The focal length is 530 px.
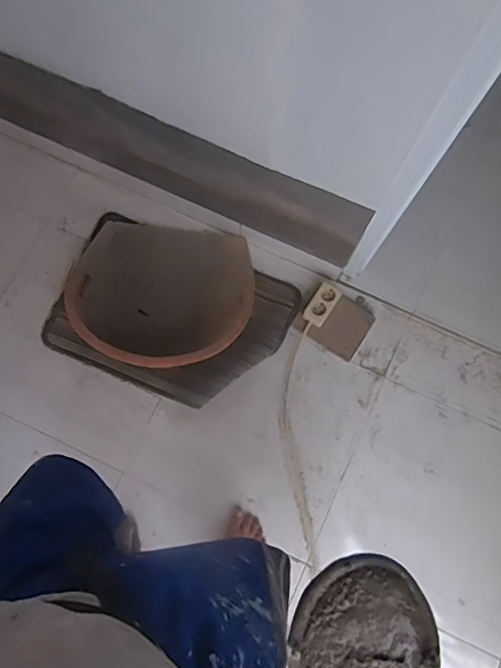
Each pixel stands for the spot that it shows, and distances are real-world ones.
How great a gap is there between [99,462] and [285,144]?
2.838 ft

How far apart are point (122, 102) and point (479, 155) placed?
993 millimetres

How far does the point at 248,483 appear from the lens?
4.163ft

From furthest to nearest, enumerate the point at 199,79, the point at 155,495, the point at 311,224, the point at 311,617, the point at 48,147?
the point at 48,147, the point at 155,495, the point at 311,224, the point at 199,79, the point at 311,617

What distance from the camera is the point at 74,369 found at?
131.9cm

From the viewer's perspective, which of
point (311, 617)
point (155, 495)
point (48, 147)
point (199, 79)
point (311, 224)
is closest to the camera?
point (311, 617)

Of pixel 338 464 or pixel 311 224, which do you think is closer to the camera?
pixel 311 224

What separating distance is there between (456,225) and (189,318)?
80.7cm

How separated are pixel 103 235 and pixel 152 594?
39.06 inches

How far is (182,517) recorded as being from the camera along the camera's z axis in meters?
1.238

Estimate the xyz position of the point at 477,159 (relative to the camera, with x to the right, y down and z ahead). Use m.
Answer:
(0.635, -0.487, 1.471)

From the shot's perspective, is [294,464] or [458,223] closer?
[294,464]

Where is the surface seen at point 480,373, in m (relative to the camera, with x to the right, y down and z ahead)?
(0.581, 0.100, 1.330)

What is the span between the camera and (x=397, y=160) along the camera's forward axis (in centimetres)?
82.9

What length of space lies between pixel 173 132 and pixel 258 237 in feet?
1.309

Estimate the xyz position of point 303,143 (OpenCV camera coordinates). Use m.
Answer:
(0.089, -0.323, 0.891)

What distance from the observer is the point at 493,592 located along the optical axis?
4.013 ft

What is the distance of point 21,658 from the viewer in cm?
31.4

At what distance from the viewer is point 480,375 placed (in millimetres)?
1331

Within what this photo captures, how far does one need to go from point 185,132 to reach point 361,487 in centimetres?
89.7

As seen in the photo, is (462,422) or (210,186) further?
(462,422)

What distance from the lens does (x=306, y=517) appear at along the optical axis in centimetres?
124.9

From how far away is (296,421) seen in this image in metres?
1.293
